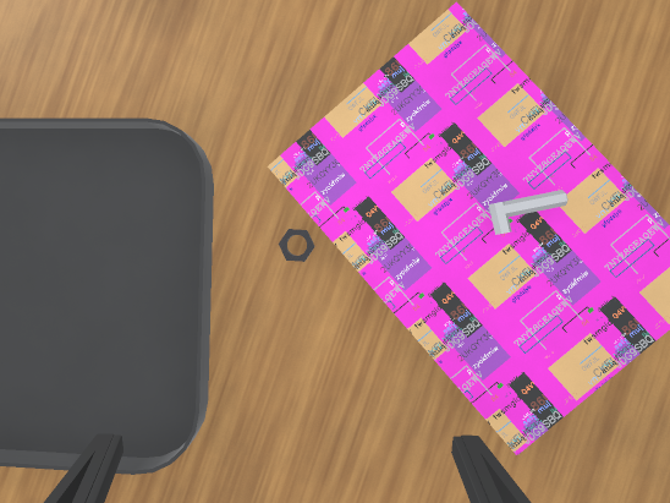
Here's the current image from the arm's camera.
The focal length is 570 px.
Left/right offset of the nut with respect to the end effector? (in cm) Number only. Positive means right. +0.2
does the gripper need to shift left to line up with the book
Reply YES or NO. NO
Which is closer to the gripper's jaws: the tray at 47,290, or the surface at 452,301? surface at 452,301
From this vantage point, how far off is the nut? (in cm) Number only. 34.5
